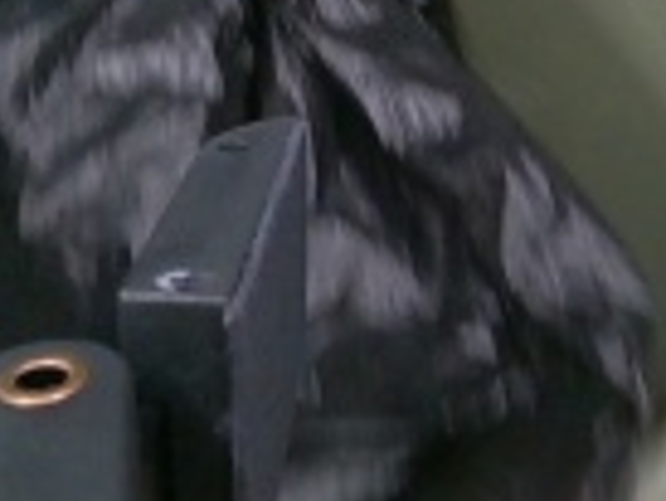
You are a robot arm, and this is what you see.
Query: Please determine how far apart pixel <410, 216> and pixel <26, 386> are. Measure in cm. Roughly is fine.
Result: 8 cm
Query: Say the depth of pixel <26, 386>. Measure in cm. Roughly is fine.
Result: 7 cm
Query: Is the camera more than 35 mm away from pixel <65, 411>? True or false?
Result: True
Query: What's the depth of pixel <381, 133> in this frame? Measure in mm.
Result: 146 mm
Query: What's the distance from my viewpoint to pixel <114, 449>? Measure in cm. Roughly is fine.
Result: 6 cm
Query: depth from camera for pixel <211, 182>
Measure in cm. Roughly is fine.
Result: 9 cm
